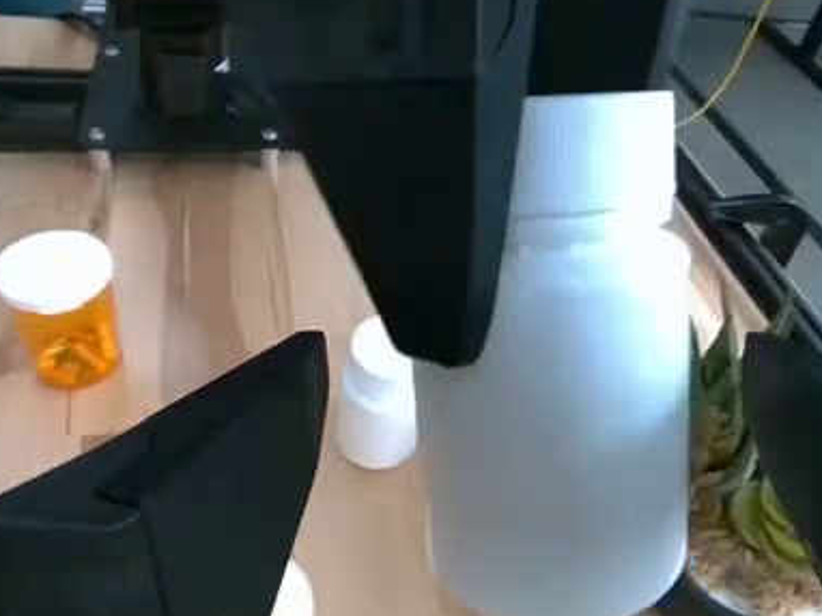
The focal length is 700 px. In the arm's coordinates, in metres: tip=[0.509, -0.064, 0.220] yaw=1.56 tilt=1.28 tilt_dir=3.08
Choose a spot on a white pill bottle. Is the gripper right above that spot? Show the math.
White pill bottle: pixel (549, 421)
Where the gripper would land: (548, 354)
Error right in the picture ~ -0.005 m
Error up in the picture ~ -0.022 m
Picture right, in the arm's axes = (cos(yaw), sin(yaw)) = (cos(1.56), sin(1.56)) = (0.011, 1.000)
Picture up, in the arm's axes = (-sin(yaw), cos(yaw)) = (-1.000, 0.011)
Move = error right * picture right + error up * picture up = -0.005 * (0.011, 1.000) + (-0.022) * (-1.000, 0.011) = (0.022, -0.005) m
Target = tip + move = (0.509, -0.064) + (0.022, -0.005) = (0.531, -0.069) m
Length of the move = sqrt(0.022**2 + (-0.005)**2) = 0.023 m
Lined up (within 0.02 m)? 0.023 >= 0.02, so no
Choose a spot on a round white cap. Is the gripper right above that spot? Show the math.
Round white cap: pixel (52, 270)
Where the gripper would land: (548, 354)
Error right in the picture ~ -0.178 m
Error up in the picture ~ 0.154 m
Picture right, in the arm's axes = (cos(yaw), sin(yaw)) = (cos(1.56), sin(1.56)) = (0.011, 1.000)
Picture up, in the arm's axes = (-sin(yaw), cos(yaw)) = (-1.000, 0.011)
Move = error right * picture right + error up * picture up = -0.178 * (0.011, 1.000) + 0.154 * (-1.000, 0.011) = (-0.156, -0.176) m
Target = tip + move = (0.509, -0.064) + (-0.156, -0.176) = (0.353, -0.240) m
Length of the move = sqrt((-0.156)**2 + (-0.176)**2) = 0.235 m
Lined up (within 0.02 m)? 0.235 >= 0.02, so no
